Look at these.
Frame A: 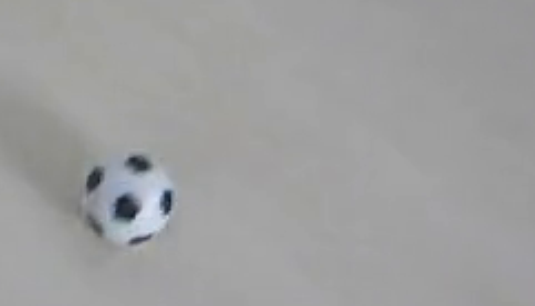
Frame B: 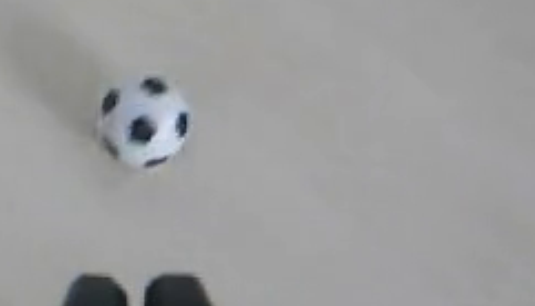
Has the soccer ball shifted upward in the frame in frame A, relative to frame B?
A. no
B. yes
A. no
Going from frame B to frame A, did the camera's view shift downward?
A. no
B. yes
A. no
